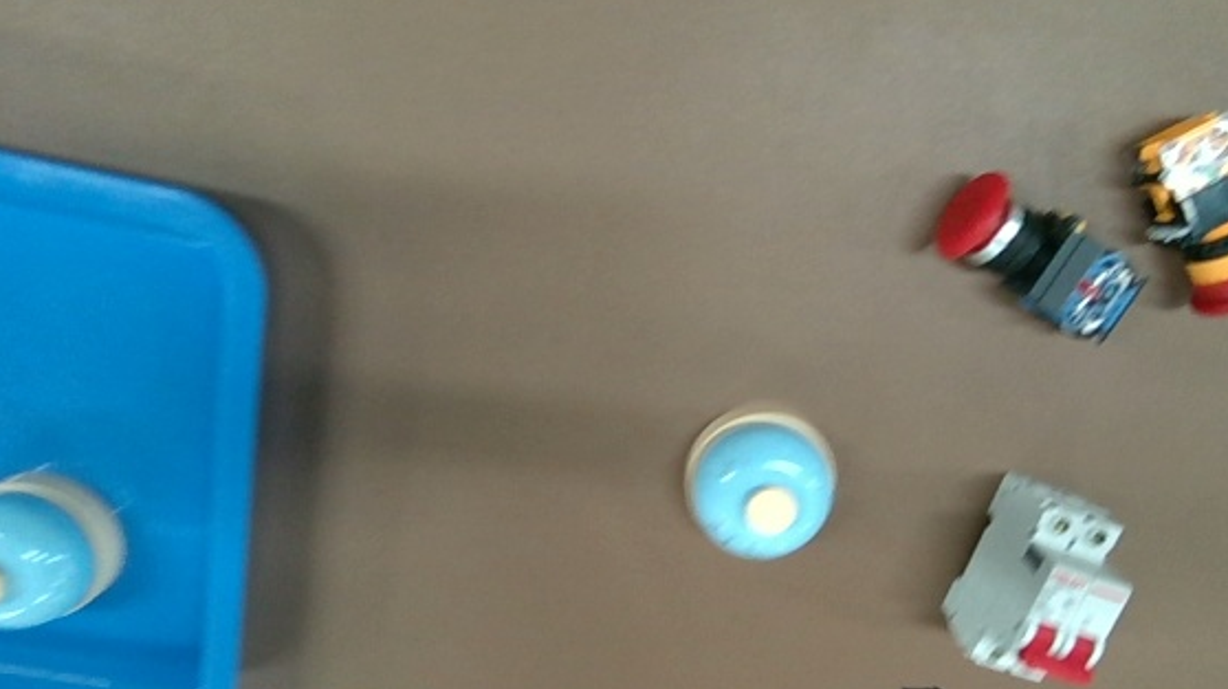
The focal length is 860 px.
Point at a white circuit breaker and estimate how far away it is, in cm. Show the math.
Pixel: (1042, 577)
Edge pixels: (1002, 671), (1083, 500)
Size in pixels = √((1083 − 1002)² + (671 − 500)²) = 189 px
True size ≈ 8.0 cm
Depth = focal length × true size / size in pixels = 860 × 8.0 / 189 = 36.4 cm
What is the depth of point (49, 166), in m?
0.302
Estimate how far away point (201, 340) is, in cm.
35.0
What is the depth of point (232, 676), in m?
0.367
